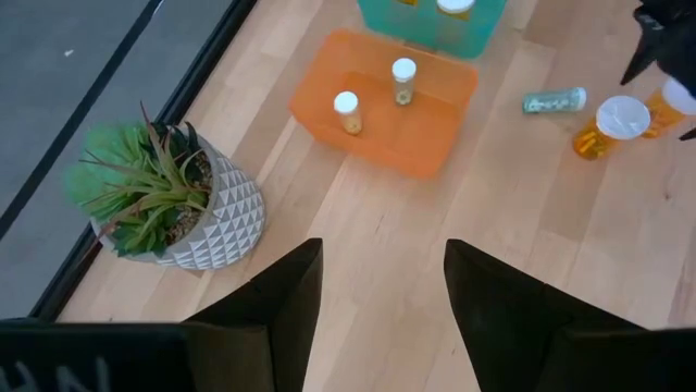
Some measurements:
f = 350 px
Input: In the direction the gripper is pointing, how far off is the orange bin at 405,141? Give it in inches. A rough figure will do.
Output: 13 inches
Input: How far up or down in the gripper frame must the TCP shift to be aligned with the round white cap at 346,98? Give it in inches. A rough figure will do.
Output: up: 1 inch
Input: How far must the end effector move forward until its tips are level with the round white cap at 346,98? Give it in inches. A rough figure will do.
Output: 12 inches
Input: What's the sideways correction so the jaws line up with the potted plant at 172,203? Give it in inches. A rough figure will do.
Output: left: 6 inches
Input: If I wanted my jaws lined up with the orange bin at 405,141, how far would I slide sideways? Give it in inches. A rough figure will do.
Output: right: 2 inches
Input: Tell me whether the round white cap at 346,98 sits left of the fingers.
Output: yes
Input: Does aligning the hand with the teal bin at 417,23 involve moving right?
Output: yes
